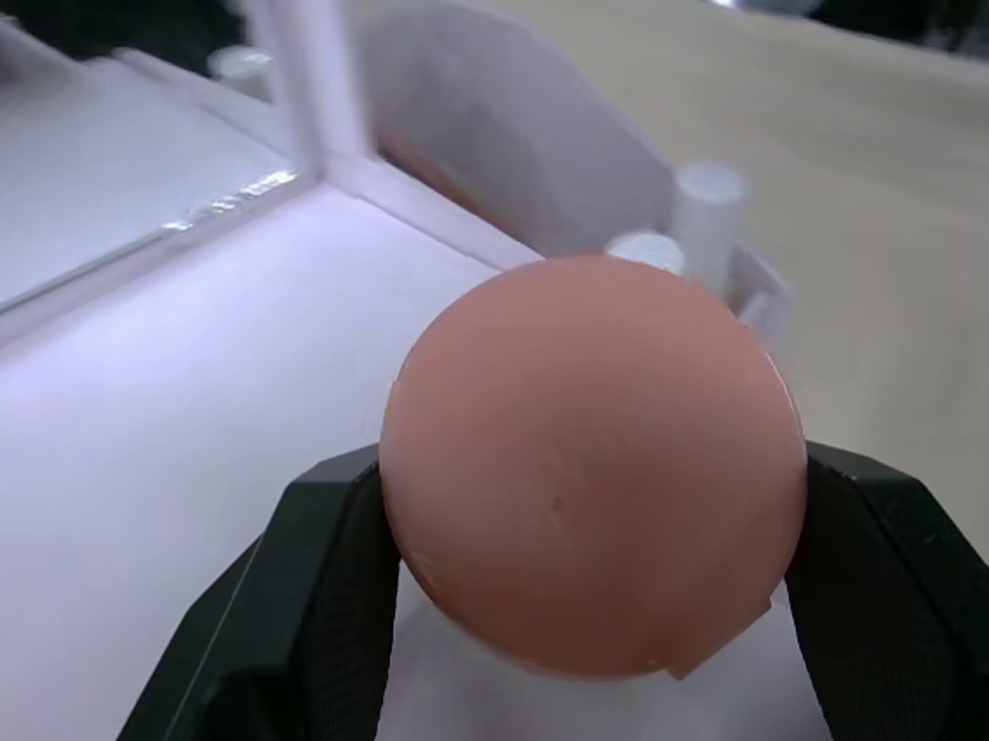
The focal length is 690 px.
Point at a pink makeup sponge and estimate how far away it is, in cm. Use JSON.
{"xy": [596, 461], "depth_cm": 8.3}
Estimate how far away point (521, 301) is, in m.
0.09
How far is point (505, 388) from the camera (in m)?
0.09
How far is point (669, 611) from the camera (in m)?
0.08
